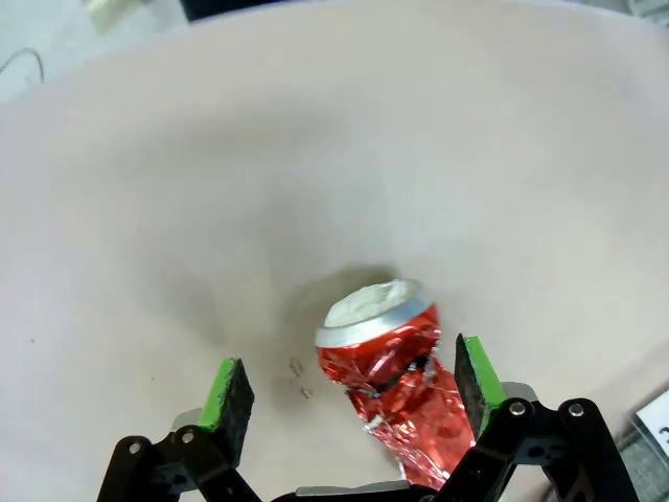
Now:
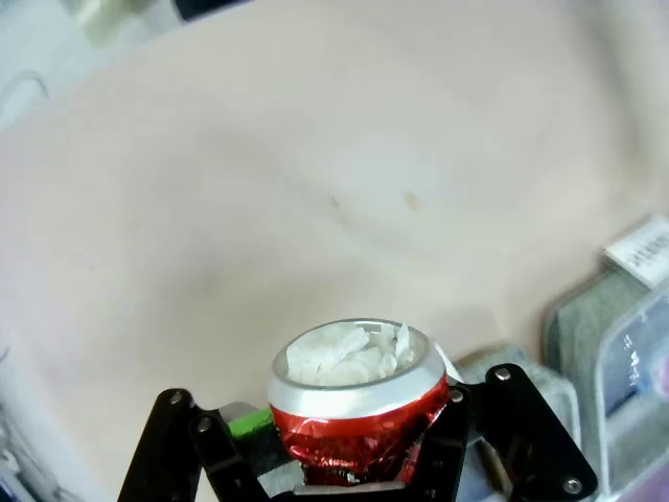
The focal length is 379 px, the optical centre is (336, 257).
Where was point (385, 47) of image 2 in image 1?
[420, 123]
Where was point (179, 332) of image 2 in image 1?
[90, 467]
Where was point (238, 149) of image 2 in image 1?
[161, 266]
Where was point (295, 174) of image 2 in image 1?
[243, 317]
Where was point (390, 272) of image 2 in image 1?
[364, 452]
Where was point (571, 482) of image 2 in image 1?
on the gripper
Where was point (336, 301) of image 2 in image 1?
[285, 477]
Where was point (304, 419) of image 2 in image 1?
moved
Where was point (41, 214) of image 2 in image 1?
out of view
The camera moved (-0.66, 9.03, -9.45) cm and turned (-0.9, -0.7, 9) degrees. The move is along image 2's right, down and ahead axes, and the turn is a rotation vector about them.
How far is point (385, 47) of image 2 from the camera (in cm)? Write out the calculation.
Same point in image 1: (420, 123)
Lens distortion: too large to triangulate
Depth: about 25.9 cm
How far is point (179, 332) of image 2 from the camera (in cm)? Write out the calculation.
Same point in image 1: (90, 467)
Lens distortion: too large to triangulate
Depth: about 26.9 cm
